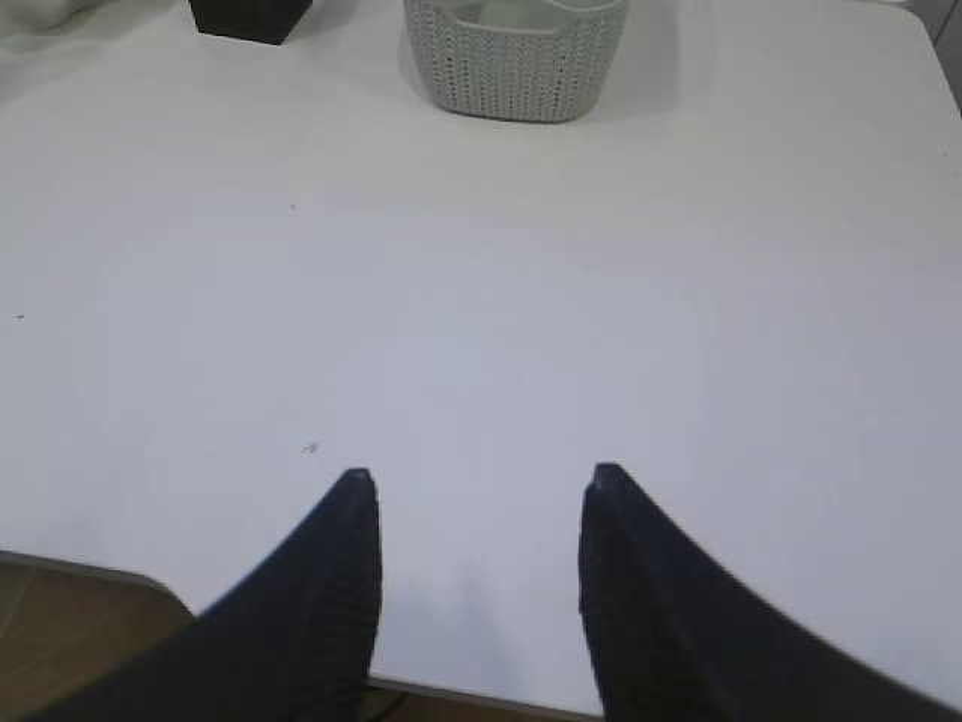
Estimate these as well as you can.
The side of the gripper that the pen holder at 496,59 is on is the right.
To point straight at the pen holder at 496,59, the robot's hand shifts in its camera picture up.
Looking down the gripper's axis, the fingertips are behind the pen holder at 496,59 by 41 centimetres.
